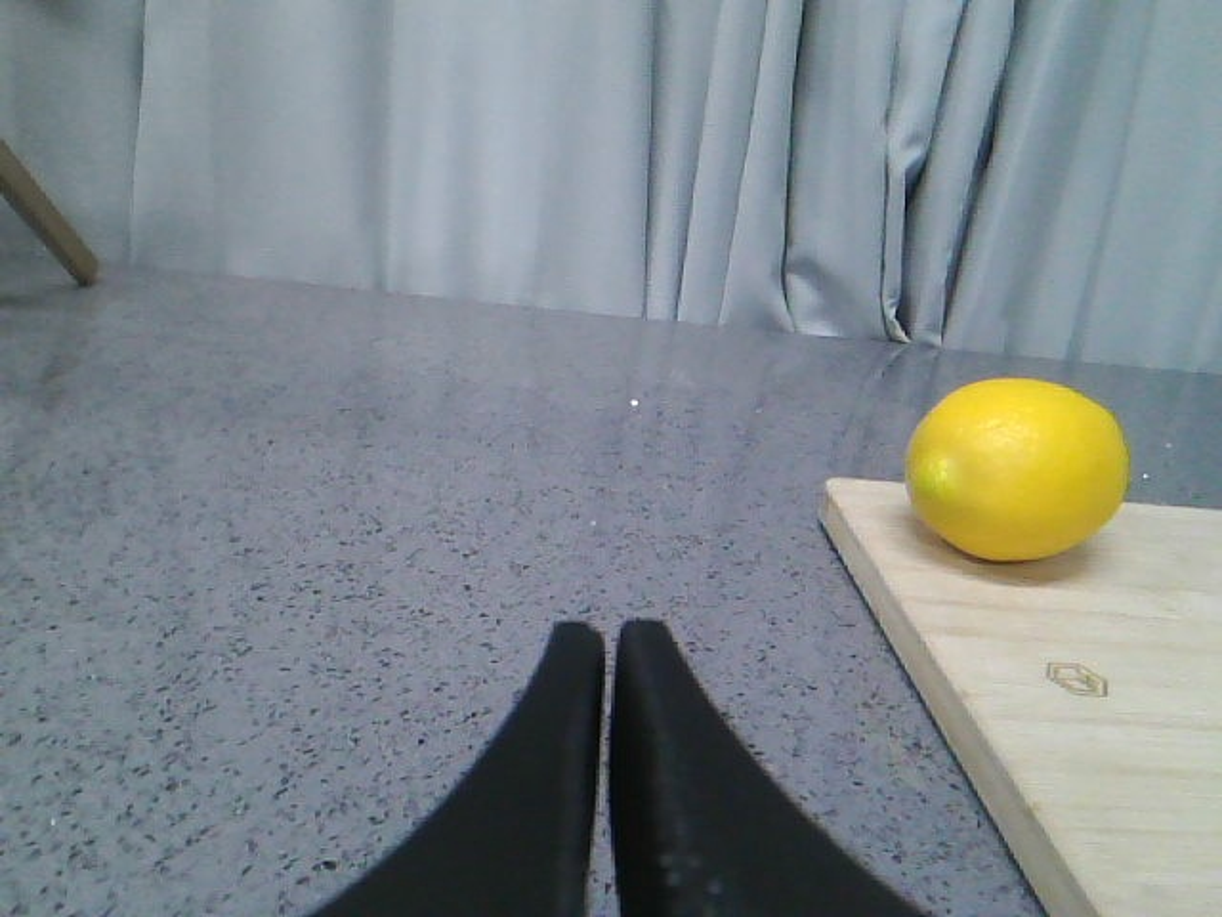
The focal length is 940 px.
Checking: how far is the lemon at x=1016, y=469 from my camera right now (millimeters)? 309 millimeters
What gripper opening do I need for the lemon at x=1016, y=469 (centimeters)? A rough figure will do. 7 centimeters
